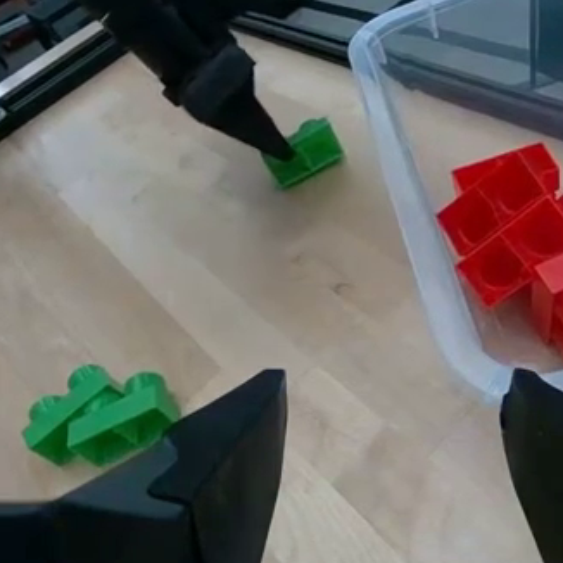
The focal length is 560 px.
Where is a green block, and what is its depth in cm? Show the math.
Location: (315, 142)
Endpoints: (269, 170), (334, 135)
Apparent span = √((334 - 269)² + (170 - 135)²) = 74 px
Physical span ≈ 6.4 cm
Depth = focal length × physical span / apparent span = 560 × 6.4 / 74 = 48.4 cm
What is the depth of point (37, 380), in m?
0.433
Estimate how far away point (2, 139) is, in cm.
72.5
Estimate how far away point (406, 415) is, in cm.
32.6
